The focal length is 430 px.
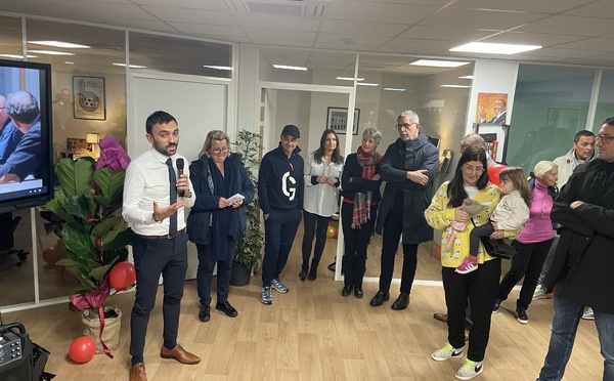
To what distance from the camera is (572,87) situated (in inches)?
199

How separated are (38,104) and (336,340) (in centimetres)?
281

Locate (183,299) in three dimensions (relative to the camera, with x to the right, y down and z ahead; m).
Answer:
(-1.20, 1.06, 4.20)

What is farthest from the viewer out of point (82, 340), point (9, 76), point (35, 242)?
point (35, 242)

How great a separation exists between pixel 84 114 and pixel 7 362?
233cm

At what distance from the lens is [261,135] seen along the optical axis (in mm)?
4855

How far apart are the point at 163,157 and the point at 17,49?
1.83 meters

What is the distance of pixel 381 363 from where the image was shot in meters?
3.32

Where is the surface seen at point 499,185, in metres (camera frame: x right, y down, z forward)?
(1.40, -0.03, 3.11)

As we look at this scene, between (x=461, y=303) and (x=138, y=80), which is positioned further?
(x=138, y=80)

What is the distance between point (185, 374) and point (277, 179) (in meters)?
1.85

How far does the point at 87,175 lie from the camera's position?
10.4ft

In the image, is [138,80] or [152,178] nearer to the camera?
[152,178]

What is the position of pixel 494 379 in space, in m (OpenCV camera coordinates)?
(1.39, 1.40, 3.19)

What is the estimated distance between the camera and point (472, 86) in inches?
187

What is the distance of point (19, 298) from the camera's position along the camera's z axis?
3.84 m

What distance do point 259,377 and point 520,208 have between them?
2127 mm

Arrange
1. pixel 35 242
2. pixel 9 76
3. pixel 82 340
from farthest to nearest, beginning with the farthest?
pixel 35 242 > pixel 82 340 > pixel 9 76

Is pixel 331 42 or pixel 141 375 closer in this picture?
pixel 141 375

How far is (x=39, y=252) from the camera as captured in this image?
151 inches

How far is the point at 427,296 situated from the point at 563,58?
2824 mm

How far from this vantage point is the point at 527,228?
3936mm

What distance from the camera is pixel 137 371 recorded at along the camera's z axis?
2.88 metres
